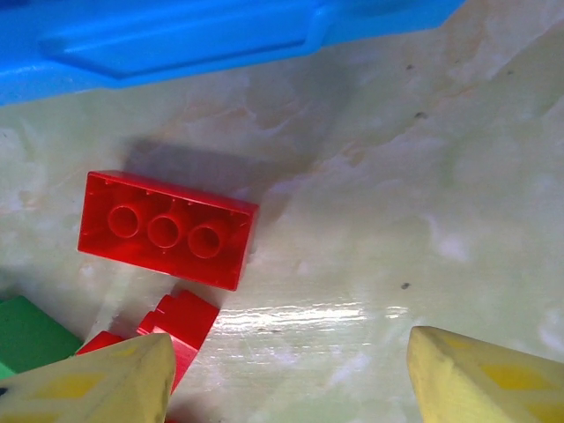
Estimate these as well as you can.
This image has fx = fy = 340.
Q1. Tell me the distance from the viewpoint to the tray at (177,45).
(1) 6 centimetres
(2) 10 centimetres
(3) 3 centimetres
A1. 2

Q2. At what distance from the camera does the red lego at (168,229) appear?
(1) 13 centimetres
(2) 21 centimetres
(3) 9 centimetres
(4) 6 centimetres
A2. 1

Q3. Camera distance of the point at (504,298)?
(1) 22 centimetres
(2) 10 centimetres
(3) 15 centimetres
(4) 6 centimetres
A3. 3

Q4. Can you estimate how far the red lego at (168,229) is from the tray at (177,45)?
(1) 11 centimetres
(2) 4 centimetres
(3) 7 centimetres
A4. 3

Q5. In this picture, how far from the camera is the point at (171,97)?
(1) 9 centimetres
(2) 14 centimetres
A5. 2

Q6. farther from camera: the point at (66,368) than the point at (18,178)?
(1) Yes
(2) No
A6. 2

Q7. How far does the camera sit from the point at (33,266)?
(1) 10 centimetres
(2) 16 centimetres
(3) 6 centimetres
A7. 2

